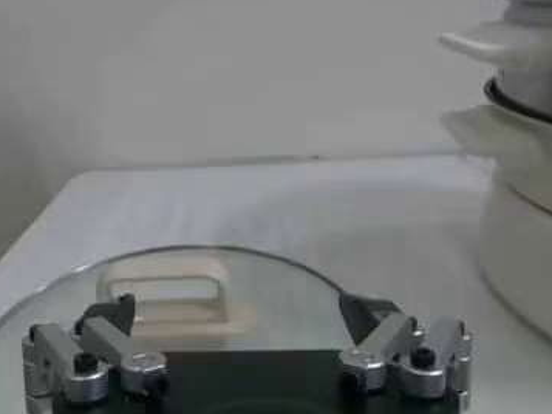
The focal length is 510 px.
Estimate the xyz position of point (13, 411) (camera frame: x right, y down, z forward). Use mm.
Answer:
(-164, 128, 303)

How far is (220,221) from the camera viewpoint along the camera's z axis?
1.782ft

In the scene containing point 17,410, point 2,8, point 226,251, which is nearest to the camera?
point 17,410

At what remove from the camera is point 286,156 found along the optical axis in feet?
2.31

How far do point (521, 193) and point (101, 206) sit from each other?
1.417 feet

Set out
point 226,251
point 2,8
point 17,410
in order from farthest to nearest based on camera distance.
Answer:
point 2,8, point 226,251, point 17,410

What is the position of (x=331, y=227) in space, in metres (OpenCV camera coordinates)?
(0.054, 0.020, 0.524)

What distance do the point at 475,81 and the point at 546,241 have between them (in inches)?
15.39

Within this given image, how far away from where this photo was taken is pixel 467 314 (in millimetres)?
394

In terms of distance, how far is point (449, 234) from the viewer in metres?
0.51

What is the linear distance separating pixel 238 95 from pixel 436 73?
253mm

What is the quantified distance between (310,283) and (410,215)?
174 mm

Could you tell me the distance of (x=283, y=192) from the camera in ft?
2.00

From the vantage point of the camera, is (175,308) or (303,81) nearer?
(175,308)

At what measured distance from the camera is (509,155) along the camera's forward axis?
32.7 centimetres

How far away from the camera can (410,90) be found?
2.208 ft

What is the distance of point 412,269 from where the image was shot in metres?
0.45

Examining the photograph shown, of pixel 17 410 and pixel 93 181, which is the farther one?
pixel 93 181

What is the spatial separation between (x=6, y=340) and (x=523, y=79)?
39.7 cm

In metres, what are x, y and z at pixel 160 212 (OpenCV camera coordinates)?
(-0.132, 0.006, 0.565)

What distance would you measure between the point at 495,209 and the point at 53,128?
55.4 cm

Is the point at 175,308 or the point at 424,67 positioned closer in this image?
the point at 175,308

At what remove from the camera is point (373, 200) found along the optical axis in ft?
1.92
